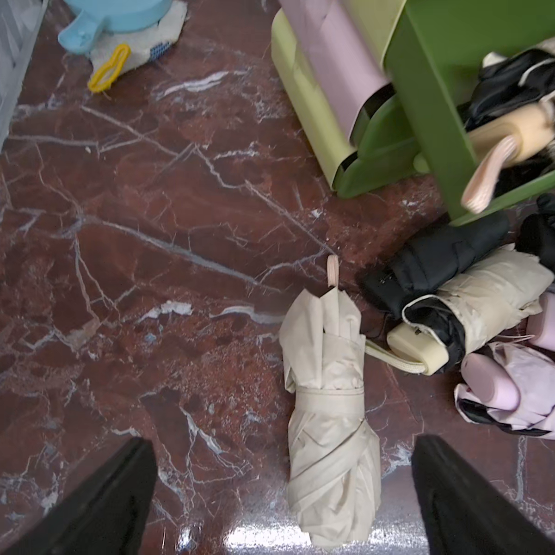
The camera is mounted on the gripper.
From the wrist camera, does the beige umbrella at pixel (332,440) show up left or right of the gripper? right
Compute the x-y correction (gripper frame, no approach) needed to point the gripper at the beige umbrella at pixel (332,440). 3.9 cm right and 12.9 cm down
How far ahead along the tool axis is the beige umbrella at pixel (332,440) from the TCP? about 10.0 cm
